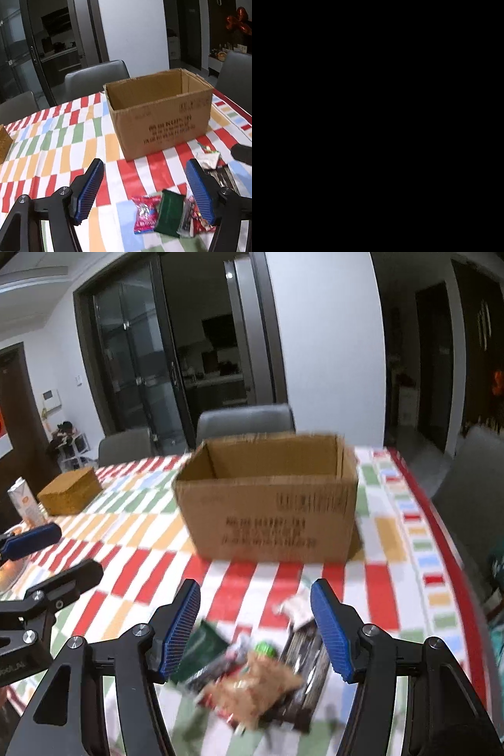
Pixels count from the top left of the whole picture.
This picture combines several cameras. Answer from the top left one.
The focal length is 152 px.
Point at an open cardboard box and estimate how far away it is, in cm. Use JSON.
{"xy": [161, 112], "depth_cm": 30.5}
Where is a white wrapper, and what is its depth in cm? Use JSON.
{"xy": [208, 160], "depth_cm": 29.8}
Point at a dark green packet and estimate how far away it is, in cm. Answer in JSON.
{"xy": [169, 213], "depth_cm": 23.5}
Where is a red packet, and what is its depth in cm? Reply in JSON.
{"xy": [145, 213], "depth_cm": 23.8}
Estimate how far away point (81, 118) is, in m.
0.557
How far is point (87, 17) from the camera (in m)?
1.134
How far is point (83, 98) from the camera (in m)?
0.695
